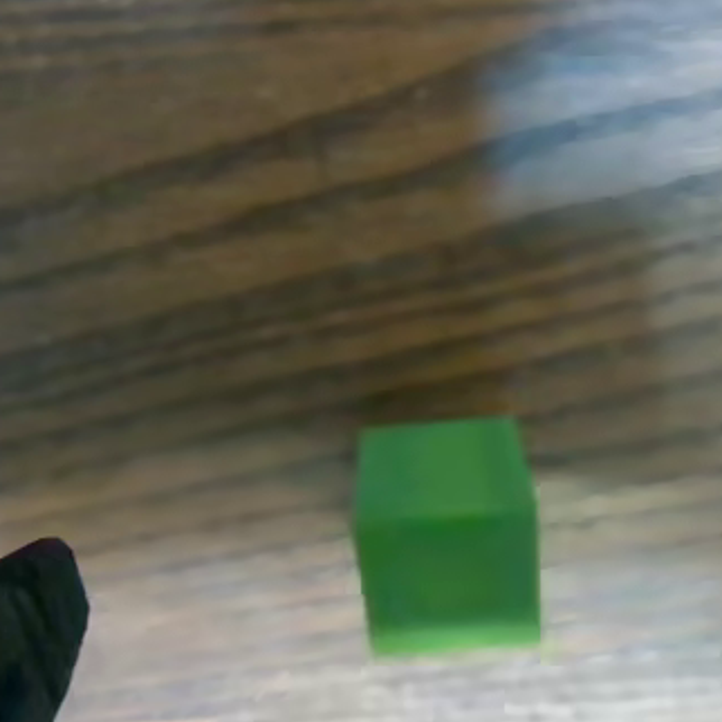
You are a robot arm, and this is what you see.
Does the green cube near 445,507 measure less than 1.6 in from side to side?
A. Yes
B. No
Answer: A
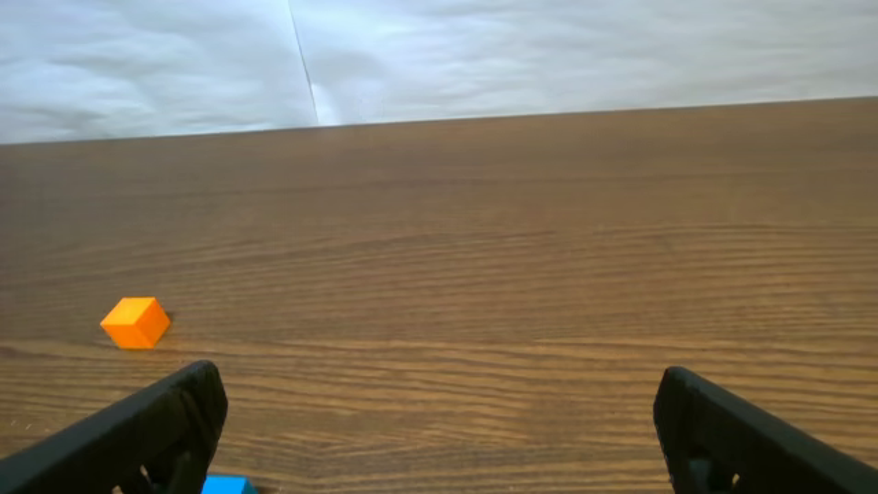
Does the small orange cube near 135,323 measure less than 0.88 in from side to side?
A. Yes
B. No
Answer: B
